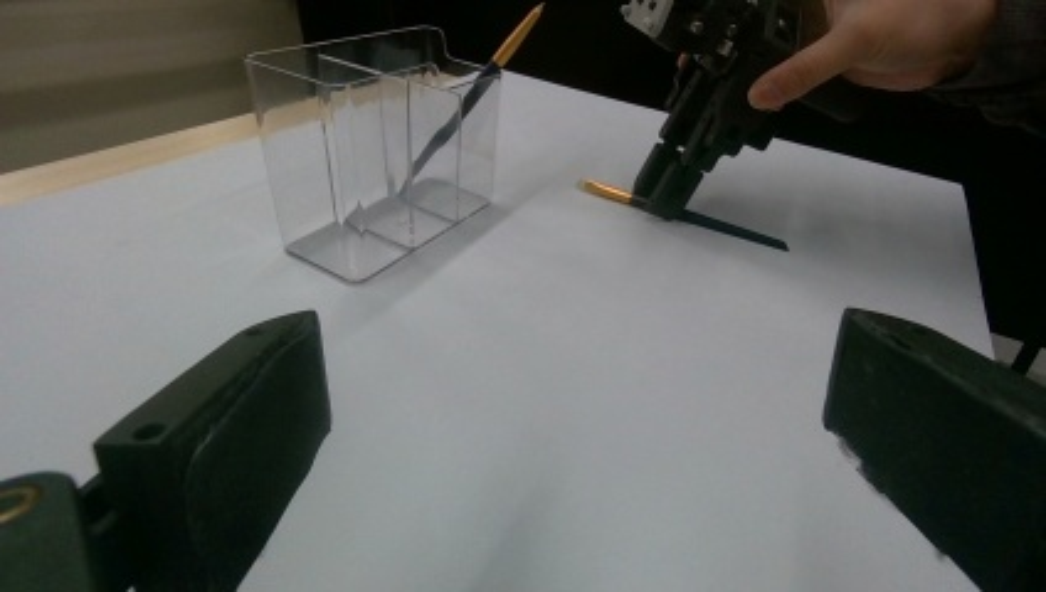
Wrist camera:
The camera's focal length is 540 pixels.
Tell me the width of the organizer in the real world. 12.9 cm
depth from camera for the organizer 24.2 cm
